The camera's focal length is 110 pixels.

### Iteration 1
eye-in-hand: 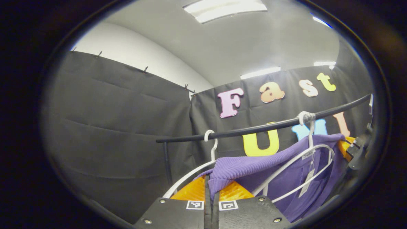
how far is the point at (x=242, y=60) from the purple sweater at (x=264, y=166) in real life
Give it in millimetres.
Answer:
approximately 2570 mm
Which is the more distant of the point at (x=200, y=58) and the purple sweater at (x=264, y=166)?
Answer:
the point at (x=200, y=58)
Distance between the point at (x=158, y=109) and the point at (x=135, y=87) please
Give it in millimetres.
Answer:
approximately 345 mm
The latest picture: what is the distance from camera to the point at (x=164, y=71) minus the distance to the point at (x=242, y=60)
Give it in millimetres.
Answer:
approximately -586 mm
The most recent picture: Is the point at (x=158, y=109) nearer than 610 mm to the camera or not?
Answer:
no

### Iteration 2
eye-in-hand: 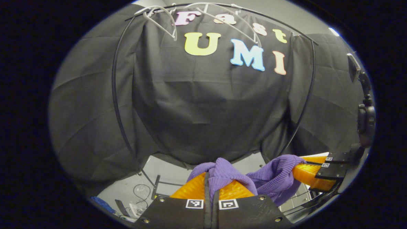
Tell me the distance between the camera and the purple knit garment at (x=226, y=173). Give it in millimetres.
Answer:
approximately 97 mm
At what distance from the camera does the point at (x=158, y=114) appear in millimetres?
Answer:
approximately 866 mm
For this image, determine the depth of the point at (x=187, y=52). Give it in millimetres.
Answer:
approximately 743 mm

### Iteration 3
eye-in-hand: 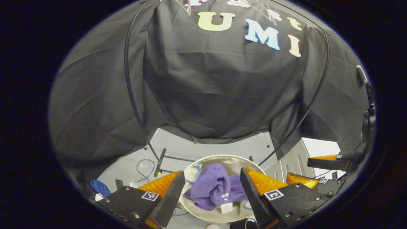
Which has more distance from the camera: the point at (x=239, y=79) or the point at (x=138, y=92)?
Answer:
the point at (x=138, y=92)
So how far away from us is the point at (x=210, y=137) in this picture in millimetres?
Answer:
approximately 1137 mm

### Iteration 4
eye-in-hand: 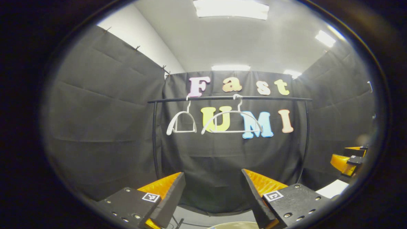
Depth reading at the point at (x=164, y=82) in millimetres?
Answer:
approximately 1503 mm
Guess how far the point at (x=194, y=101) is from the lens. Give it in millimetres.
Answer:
approximately 1297 mm
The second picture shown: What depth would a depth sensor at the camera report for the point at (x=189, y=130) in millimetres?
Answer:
approximately 892 mm
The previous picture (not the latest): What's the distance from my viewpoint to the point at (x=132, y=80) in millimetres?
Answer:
approximately 759 mm
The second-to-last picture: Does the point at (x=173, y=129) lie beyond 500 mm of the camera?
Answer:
yes
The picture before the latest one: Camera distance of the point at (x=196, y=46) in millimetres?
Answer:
approximately 652 mm
